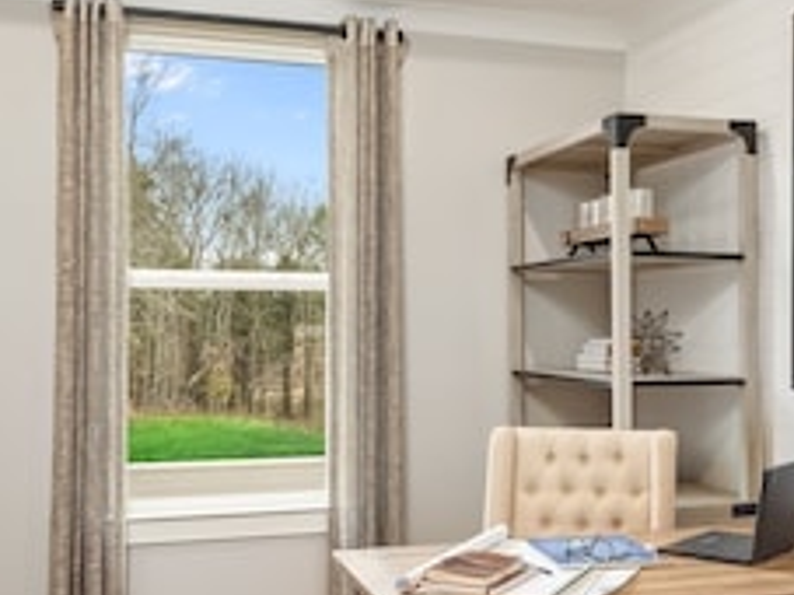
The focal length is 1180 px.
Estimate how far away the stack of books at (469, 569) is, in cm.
261.7
